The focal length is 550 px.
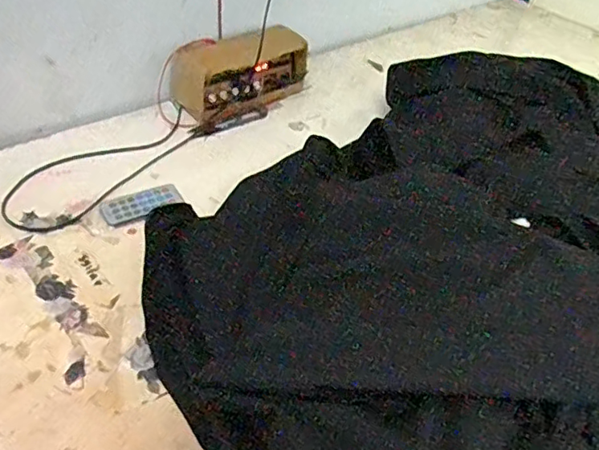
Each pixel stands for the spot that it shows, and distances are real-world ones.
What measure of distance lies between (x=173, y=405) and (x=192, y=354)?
0.139ft

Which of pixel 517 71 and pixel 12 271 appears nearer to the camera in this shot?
pixel 12 271

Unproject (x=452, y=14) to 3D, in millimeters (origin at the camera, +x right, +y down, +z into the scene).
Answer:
(295, -407, 1070)

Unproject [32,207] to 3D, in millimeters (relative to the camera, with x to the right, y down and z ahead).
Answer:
(-283, -18, 589)

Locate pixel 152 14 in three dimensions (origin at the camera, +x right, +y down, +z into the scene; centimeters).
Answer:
(-18.7, -26.6, 70.3)

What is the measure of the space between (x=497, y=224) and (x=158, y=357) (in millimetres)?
325

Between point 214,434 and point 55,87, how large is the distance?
46.7 cm

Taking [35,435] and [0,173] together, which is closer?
[35,435]

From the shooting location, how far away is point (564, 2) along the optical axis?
1111 mm

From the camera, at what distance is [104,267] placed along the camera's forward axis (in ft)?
1.797

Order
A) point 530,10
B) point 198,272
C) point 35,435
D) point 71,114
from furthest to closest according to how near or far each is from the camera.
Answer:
1. point 530,10
2. point 71,114
3. point 198,272
4. point 35,435

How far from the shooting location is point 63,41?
0.640 meters

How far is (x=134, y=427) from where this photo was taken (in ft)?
1.422

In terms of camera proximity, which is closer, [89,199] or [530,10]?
[89,199]

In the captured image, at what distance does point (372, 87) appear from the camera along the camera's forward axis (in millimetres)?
860

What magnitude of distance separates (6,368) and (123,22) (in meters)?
0.431

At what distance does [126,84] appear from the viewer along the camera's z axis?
2.393ft

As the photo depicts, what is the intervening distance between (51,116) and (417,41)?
625 mm

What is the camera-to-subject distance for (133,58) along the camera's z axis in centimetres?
71.7

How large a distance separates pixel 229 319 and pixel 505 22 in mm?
879

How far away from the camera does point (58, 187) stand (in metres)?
0.618

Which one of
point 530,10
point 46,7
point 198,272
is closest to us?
point 198,272

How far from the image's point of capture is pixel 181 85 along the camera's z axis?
29.88 inches
